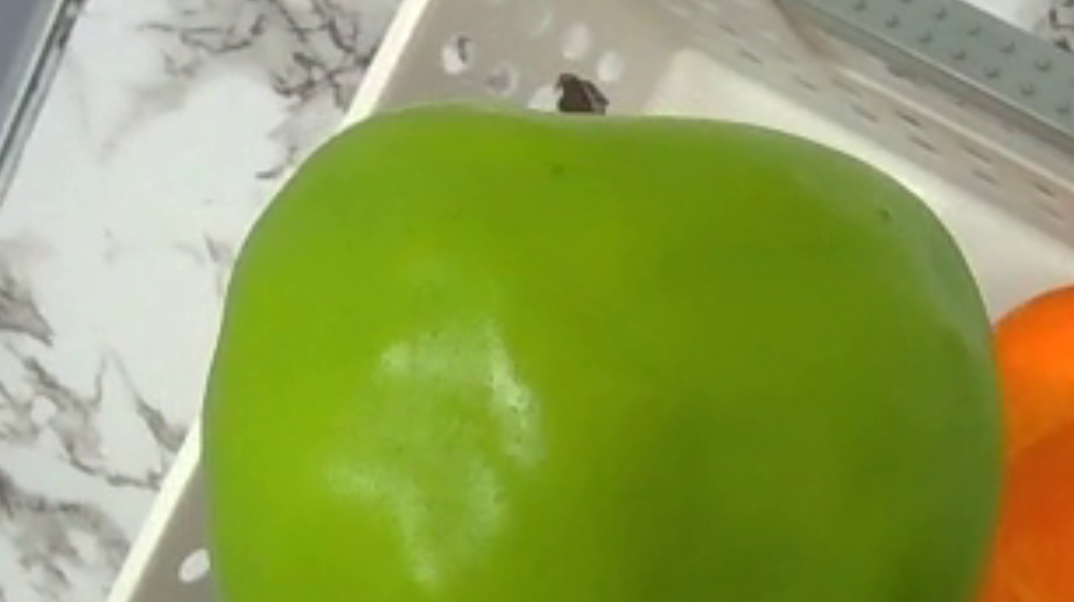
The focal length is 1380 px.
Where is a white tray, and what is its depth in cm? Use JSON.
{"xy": [1012, 64], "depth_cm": 21.1}
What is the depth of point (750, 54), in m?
0.288
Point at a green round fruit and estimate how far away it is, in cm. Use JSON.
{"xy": [592, 484], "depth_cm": 9.6}
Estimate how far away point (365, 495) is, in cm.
9.8
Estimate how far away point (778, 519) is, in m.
0.101
